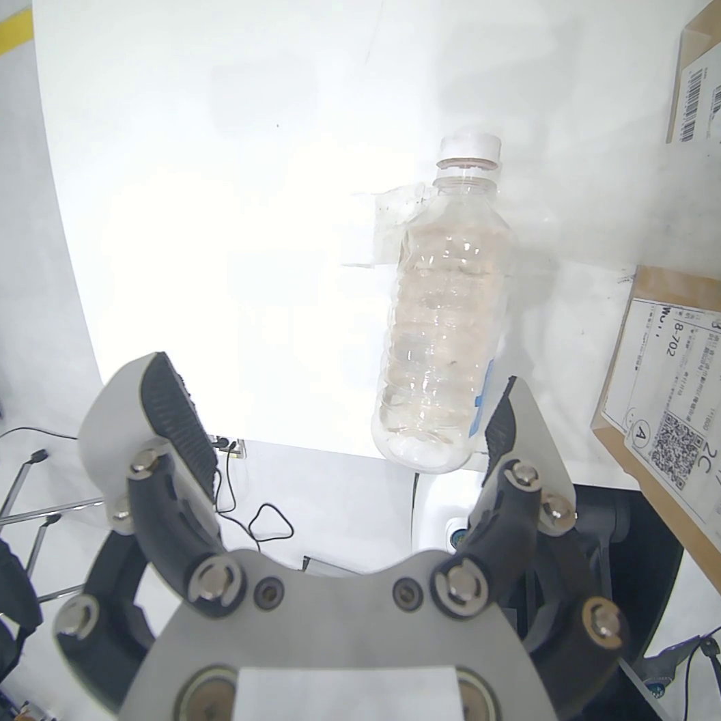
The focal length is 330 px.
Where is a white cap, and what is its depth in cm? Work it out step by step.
Position in the image: (470, 147)
Endpoints: (439, 153), (500, 156)
Apparent size = √((500 - 439)² + (156 - 153)²) = 61 px
Physical size ≈ 2.8 cm
Distance from the camera = focal length · physical size / apparent size = 330 · 2.8 / 61 = 15.1 cm
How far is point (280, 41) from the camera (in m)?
0.188
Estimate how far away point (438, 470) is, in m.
0.199
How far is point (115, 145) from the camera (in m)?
0.236
